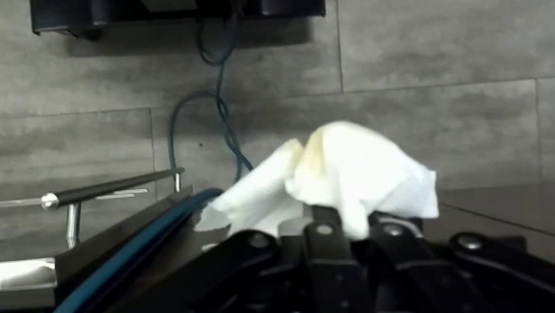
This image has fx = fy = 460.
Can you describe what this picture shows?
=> A black gripper holds a crumpled white paper or cloth with a yellowish mark, with a dark teal cable, a metal-and-black bar and a black object around it.
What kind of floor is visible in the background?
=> Grey tile-like flooring
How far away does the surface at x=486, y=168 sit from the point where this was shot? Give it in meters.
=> Roughly 1.152m.
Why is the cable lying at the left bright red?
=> The cable isn't red; it's a dark teal colour.
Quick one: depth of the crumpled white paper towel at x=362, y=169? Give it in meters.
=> Roughly 0.153m.
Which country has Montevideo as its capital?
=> Uruguay
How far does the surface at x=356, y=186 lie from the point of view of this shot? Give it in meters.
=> Roughly 0.152m.
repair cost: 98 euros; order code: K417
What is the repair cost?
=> 98 euros
